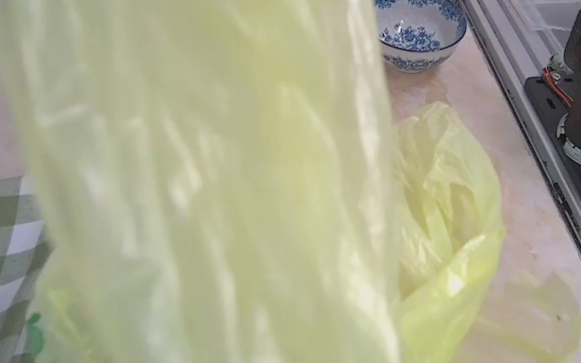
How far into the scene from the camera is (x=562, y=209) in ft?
1.425

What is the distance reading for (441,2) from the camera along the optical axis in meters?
0.538

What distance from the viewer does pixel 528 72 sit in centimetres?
52.2

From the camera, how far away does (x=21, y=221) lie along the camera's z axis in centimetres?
42.5

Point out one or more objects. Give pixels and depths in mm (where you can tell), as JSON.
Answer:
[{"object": "blue-and-white bowl", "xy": [416, 28], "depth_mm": 555}, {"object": "bag film", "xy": [197, 99]}]
